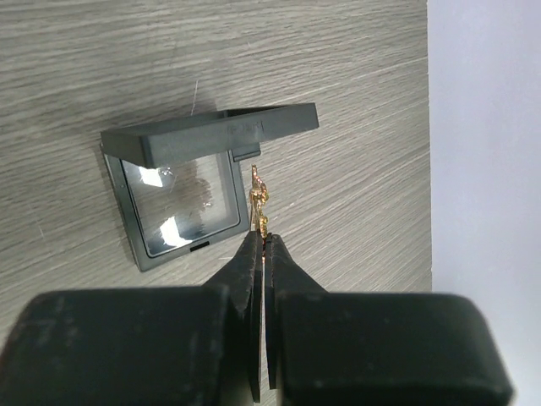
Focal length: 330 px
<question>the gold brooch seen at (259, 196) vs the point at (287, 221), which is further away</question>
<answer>the point at (287, 221)</answer>
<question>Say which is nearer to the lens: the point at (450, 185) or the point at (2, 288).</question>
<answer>the point at (2, 288)</answer>
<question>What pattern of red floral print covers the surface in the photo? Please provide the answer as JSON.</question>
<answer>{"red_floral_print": false, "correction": "The surface has no floral print; it is greyish with a streaked, wood-grain look."}</answer>
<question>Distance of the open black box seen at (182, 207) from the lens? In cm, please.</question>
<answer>18.6 centimetres</answer>
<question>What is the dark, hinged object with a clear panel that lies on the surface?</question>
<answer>It appears to be a small open case or box with a transparent window.</answer>
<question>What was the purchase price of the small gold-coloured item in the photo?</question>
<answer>The purchase price of the gold-coloured item cannot be determined from the photo.</answer>
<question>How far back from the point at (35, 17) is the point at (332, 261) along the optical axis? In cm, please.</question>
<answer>14.3 centimetres</answer>
